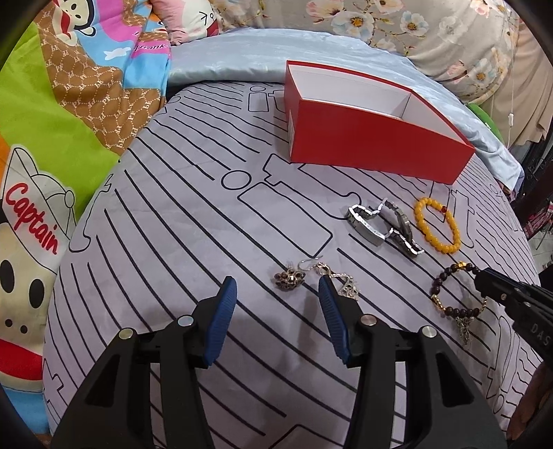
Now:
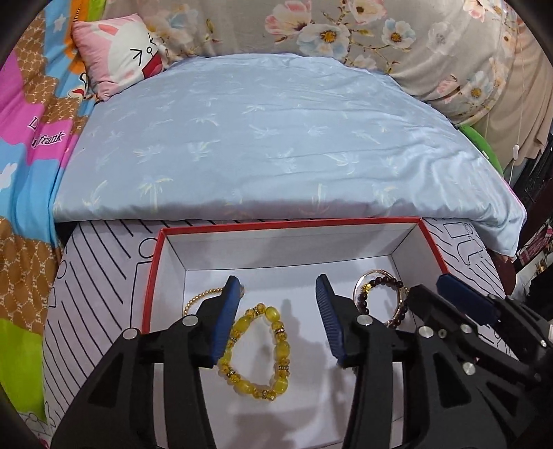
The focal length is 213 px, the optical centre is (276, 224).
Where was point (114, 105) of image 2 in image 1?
[192, 45]
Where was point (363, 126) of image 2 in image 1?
[381, 73]
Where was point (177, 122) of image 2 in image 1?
[262, 51]
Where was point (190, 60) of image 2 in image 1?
[244, 28]
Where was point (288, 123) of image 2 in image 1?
[334, 61]
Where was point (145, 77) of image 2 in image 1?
[208, 35]
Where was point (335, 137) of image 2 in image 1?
[363, 71]
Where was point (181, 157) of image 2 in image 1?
[276, 59]
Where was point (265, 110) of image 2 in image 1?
[317, 55]
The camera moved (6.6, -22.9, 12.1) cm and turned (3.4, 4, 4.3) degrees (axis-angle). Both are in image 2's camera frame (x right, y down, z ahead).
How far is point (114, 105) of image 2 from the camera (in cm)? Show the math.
Match in image 1: (192, 45)
Lens distortion: too large to triangulate
Depth by eye ~ 36.2 cm
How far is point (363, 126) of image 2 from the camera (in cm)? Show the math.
Match in image 1: (381, 73)
Lens distortion: too large to triangulate
Depth by eye ~ 34.6 cm
